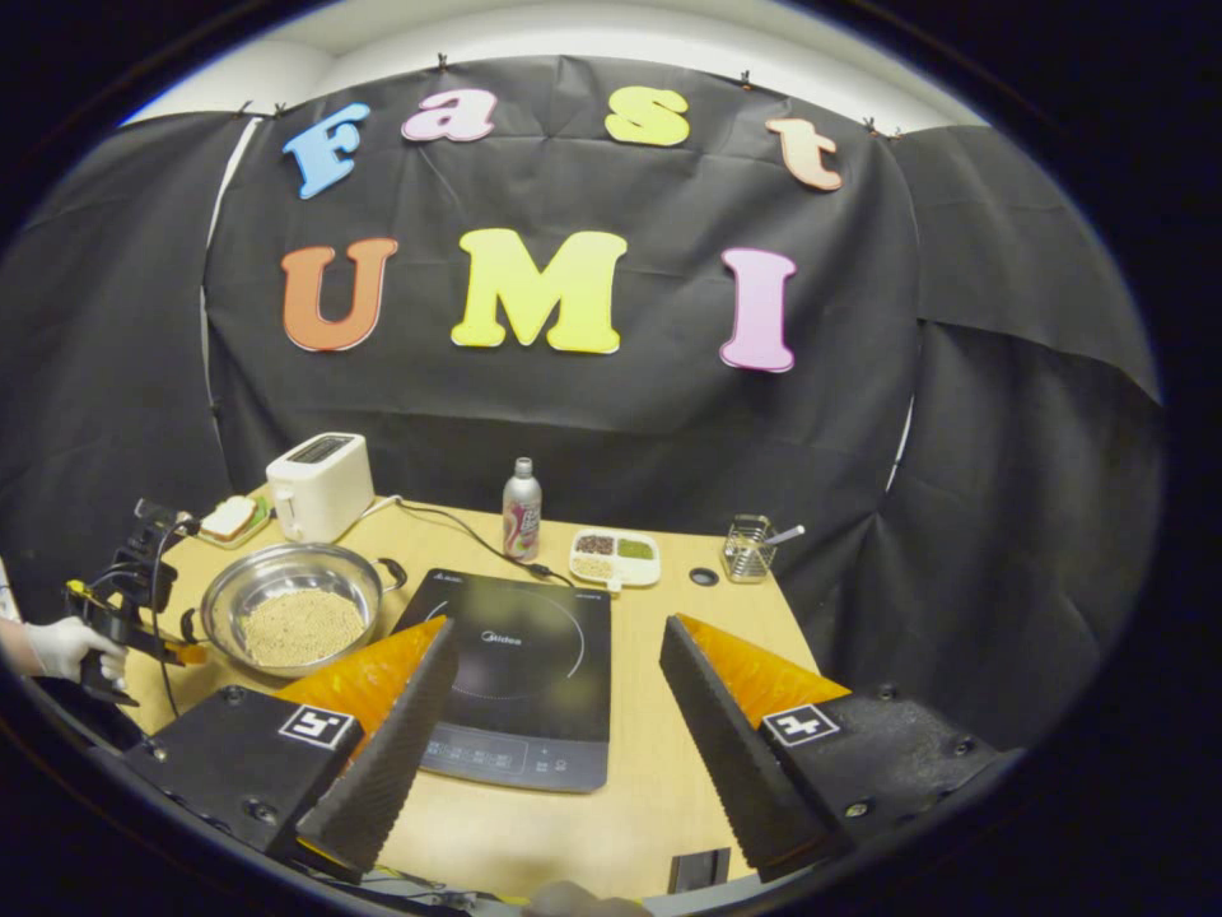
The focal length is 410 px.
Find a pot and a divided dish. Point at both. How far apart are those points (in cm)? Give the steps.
Pot: pixel (225, 605), depth ~ 39.5 cm
Divided dish: pixel (614, 557), depth ~ 70.6 cm
Offset in the image plane ~ 55.1 cm
Depth offset = 70.6 - 39.5 = 31.1 cm
Straight-line distance = sqrt(offset in the image plane**2 + depth offset**2) = sqrt(55.1**2 + 31.1**2) = 63.3 cm
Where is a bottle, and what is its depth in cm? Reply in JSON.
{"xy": [521, 510], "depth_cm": 65.6}
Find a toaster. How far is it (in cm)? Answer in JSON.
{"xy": [320, 485], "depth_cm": 63.9}
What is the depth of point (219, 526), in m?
0.600
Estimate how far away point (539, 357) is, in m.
0.826
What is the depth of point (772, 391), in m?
0.786
